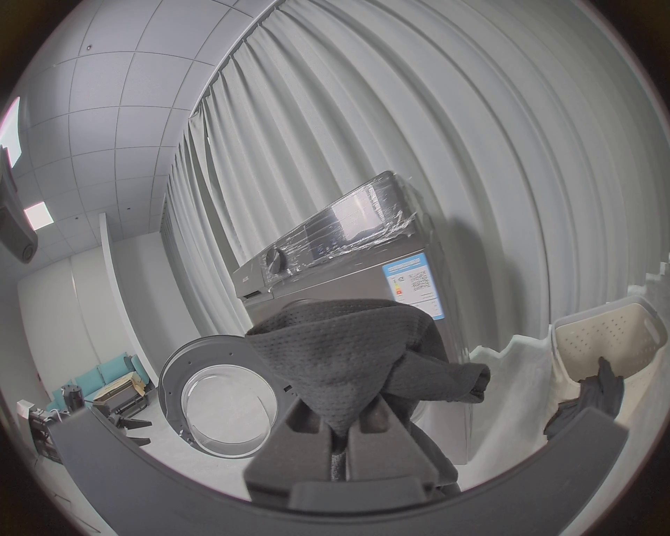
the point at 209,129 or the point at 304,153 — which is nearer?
the point at 304,153

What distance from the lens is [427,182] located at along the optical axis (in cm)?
70.7

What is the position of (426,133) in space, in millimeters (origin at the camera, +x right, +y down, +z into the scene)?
(372, -552, 592)

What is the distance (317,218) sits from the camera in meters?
0.321

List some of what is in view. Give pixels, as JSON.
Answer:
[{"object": "basket", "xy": [614, 339]}, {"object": "black cloth", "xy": [342, 350]}]

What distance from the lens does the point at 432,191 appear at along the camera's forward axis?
711 millimetres

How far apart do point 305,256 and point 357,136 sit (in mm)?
766

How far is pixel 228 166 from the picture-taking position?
4.012 feet

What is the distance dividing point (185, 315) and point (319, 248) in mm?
4425

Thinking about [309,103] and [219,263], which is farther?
[219,263]

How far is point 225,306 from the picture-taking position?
5.612ft

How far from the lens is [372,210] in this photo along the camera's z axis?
0.842 ft

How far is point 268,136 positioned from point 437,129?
3.238 ft

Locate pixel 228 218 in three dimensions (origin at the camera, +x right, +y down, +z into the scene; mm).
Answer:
(-911, -406, 1367)

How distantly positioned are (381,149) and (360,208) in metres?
0.620

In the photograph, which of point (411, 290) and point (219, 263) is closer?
point (411, 290)

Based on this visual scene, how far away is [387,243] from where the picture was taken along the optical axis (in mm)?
262

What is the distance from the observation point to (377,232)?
25.7cm
